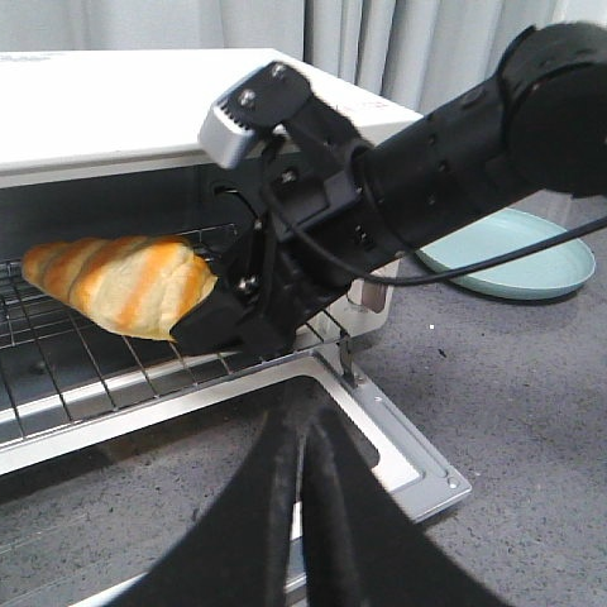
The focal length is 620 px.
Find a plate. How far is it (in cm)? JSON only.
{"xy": [515, 275], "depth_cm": 65.1}
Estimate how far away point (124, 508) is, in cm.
36.6
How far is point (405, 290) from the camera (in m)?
0.614
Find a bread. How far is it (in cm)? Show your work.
Pixel: (120, 286)
Opposite edges: (119, 238), (119, 334)
Size in the image = 334 - 238 = 96 px
Physical size: about 6.0 cm
Depth = focal length * physical size / size in the image = 620 * 6.0 / 96 = 38.8 cm
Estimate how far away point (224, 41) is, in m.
0.634
